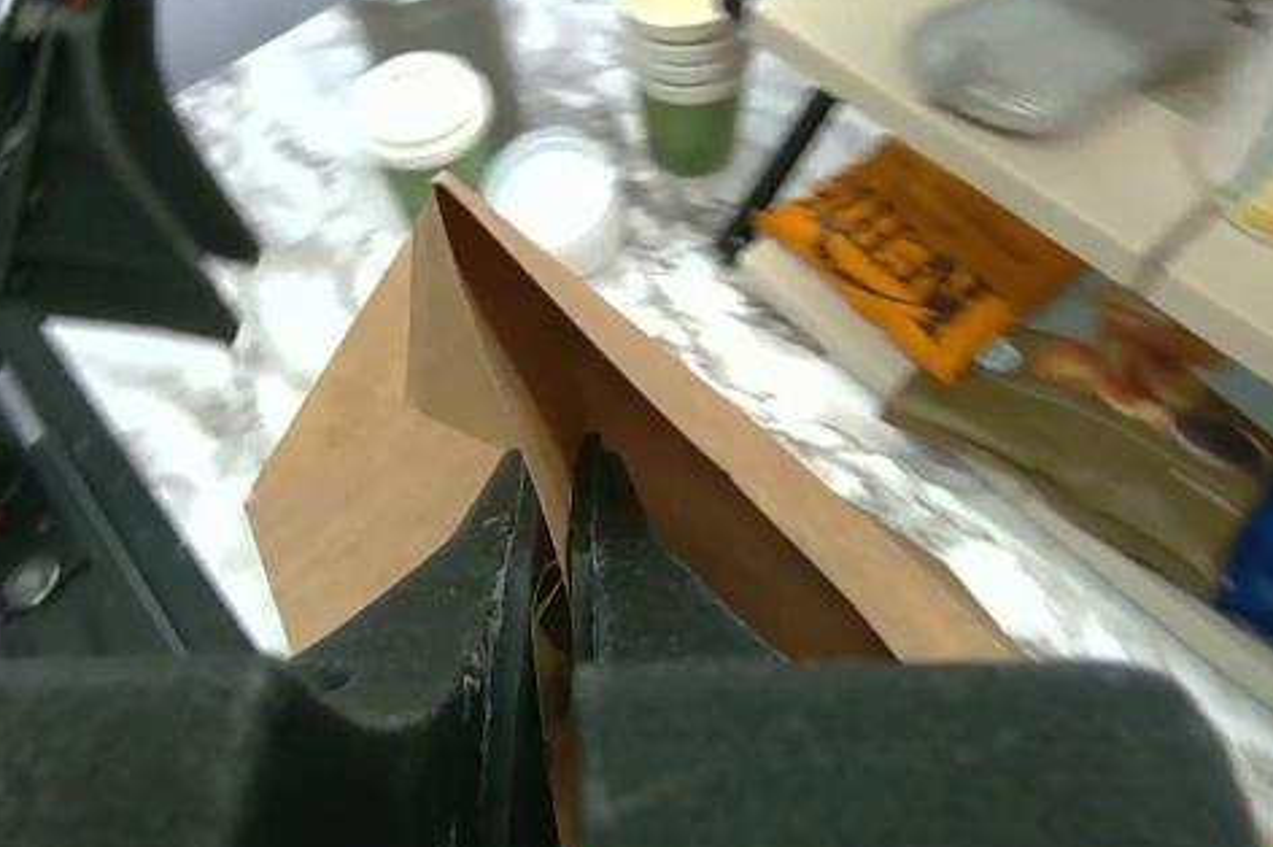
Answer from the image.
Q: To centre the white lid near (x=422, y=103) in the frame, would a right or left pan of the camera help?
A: Left.
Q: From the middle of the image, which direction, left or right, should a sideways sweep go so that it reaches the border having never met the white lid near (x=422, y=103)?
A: Right.
